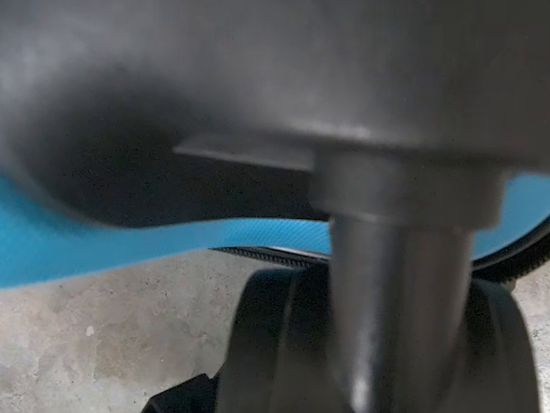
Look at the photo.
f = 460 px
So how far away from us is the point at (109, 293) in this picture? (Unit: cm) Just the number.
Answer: 35.7
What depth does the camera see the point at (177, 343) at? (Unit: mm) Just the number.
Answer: 329
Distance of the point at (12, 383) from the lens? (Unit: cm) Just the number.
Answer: 42.5
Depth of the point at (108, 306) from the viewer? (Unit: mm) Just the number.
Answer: 359
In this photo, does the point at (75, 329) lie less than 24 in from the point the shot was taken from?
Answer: yes
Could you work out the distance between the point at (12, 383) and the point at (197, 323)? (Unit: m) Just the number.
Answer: 0.206
